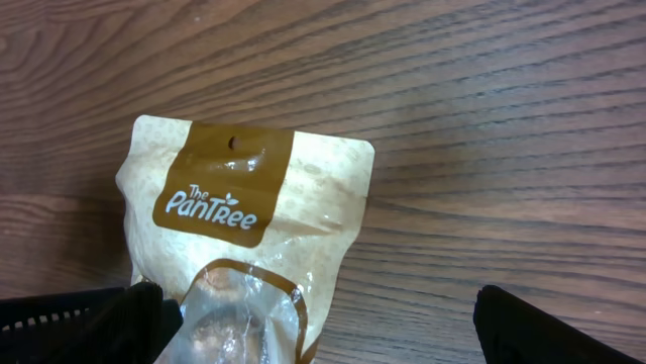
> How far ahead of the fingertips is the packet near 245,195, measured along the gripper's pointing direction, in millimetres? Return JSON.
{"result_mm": 84}
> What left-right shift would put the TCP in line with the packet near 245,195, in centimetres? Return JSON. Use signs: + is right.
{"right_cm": -4.0}
